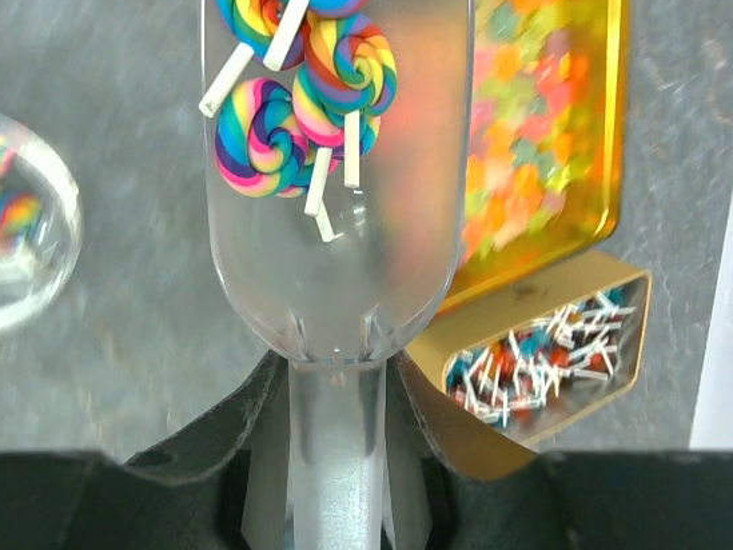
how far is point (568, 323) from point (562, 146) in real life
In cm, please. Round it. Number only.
14
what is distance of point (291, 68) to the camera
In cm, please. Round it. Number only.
11
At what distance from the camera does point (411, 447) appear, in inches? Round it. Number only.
3
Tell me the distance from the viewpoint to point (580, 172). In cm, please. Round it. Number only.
37
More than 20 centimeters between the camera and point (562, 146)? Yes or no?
yes
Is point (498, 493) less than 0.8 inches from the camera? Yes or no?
no
